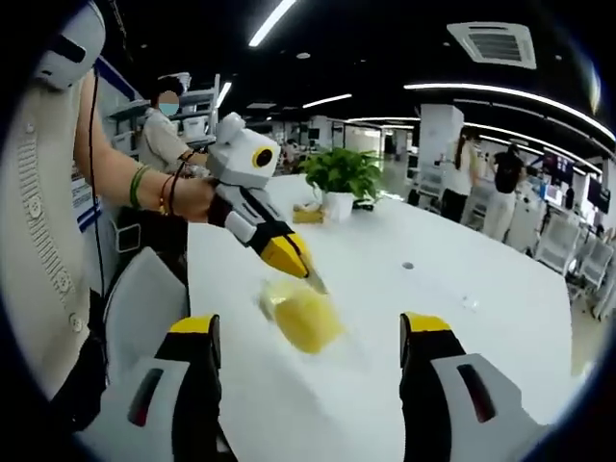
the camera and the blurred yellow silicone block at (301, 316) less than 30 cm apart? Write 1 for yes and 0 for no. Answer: 1
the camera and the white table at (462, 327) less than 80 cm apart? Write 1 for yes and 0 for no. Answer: 1
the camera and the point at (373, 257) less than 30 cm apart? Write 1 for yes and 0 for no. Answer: 0
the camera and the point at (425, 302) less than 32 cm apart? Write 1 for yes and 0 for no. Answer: 0
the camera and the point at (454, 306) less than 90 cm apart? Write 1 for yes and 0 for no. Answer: 1
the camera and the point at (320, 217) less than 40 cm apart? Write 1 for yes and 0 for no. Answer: 0
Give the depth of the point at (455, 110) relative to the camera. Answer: 365.3 cm
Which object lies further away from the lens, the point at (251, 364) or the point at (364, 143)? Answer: The point at (364, 143)
